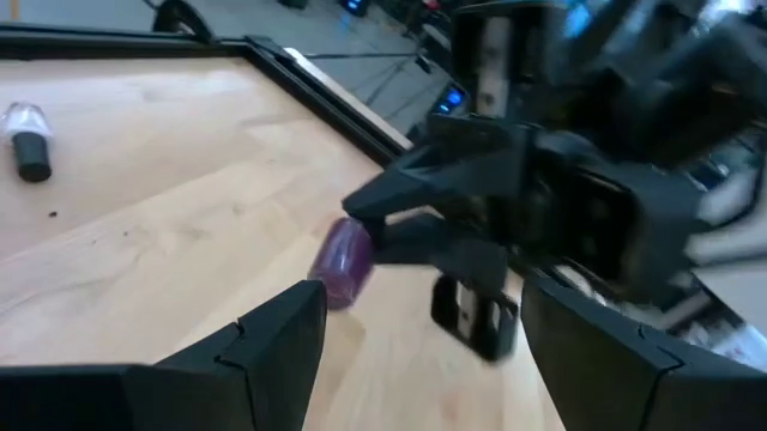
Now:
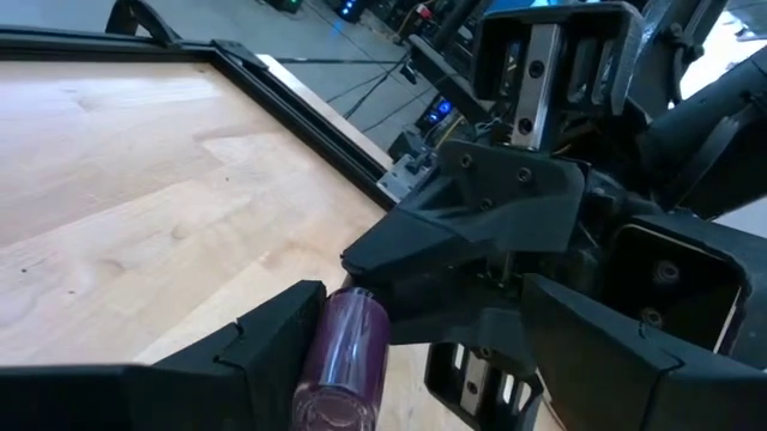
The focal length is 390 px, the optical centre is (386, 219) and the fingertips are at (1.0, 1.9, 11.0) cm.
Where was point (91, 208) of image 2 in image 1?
[167, 184]
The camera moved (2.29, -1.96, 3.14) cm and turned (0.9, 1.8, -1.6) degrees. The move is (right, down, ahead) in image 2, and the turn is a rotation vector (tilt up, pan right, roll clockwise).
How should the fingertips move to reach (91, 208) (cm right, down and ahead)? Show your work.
Same point in image 1: (167, 184)
Lens distortion: small
Without the rotation = (167, 184) rotated by (-0.9, -1.8, 1.6) degrees = (152, 183)
Shift in x = 152 − 91 = 61 px
Pixels from centre = 152 − 386 = -234 px
Depth = (focal length × move right − pixels from centre × move ahead) ÷ shift = (390 × 2.29 − (-234) × 3.14) ÷ 61 = (893.1 − (-734.76)) ÷ 61 = 1627.86 ÷ 61 = 26.7 cm
Right of the camera ≈ -20.5 cm
Down from the camera ≈ -0.7 cm
From the fingertips = (right, down, depth) − fingertips = (-20.5, -0.7, 26.7) − (1.0, 1.9, 11.0) = (-21.5, -2.6, 15.7) cm
If I closed now, would that point be between the fingertips? no
